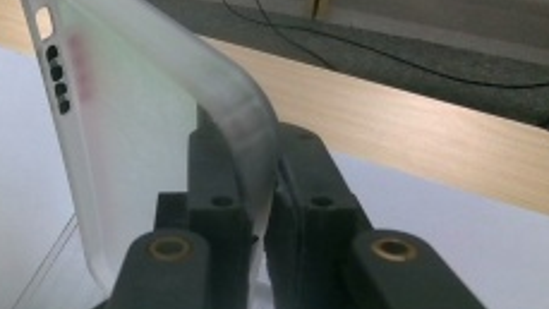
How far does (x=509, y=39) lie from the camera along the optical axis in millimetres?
1641

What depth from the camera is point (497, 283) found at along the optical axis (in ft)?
0.967

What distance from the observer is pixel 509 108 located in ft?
4.892

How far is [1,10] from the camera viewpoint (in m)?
0.434

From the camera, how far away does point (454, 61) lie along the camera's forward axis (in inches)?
62.47

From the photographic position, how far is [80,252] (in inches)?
10.69

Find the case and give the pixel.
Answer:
[145,118]

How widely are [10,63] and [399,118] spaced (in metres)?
0.291

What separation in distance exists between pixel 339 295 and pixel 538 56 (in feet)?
5.747

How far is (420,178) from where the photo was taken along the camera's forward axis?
0.334 m

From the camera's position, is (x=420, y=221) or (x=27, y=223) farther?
(x=420, y=221)

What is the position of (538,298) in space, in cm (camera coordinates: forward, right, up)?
(29.1, 13.4, -7.4)

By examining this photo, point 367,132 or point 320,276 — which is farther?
point 367,132

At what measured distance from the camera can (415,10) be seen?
5.536ft

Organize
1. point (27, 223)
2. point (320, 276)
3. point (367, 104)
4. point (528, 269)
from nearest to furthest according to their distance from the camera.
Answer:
point (320, 276)
point (27, 223)
point (528, 269)
point (367, 104)

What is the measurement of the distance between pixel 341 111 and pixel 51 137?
0.688ft

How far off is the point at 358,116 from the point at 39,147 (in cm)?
22.8

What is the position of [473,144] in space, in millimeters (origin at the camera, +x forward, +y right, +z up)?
(392, 139, 7)
